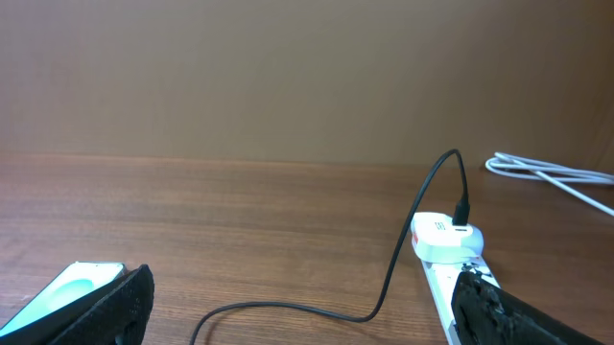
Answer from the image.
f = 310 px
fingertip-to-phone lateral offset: 24.0 cm to the left
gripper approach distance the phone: 18.7 cm
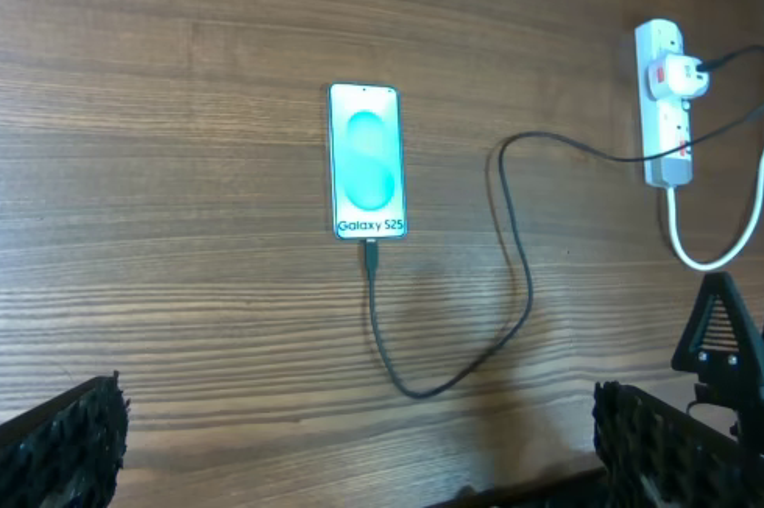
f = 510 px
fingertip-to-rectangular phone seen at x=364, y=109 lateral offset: 0.7 cm to the left
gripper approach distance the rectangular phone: 40.5 cm
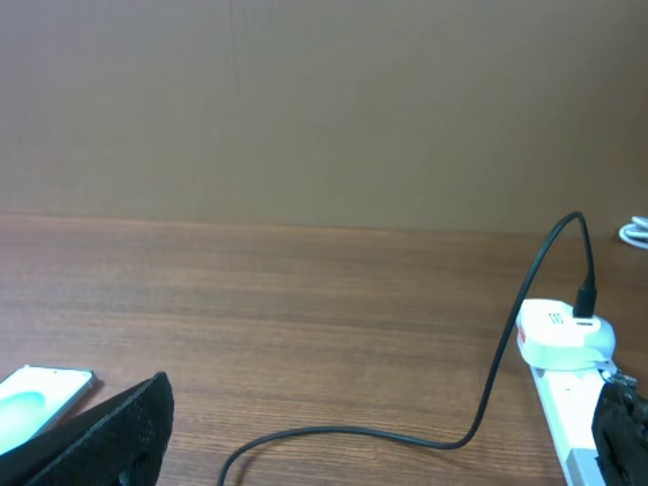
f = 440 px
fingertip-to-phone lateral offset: 26.5 cm to the left
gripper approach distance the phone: 17.4 cm
